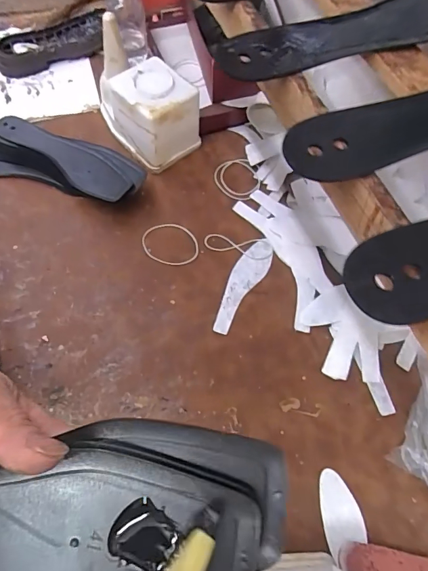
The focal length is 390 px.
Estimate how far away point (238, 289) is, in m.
0.568
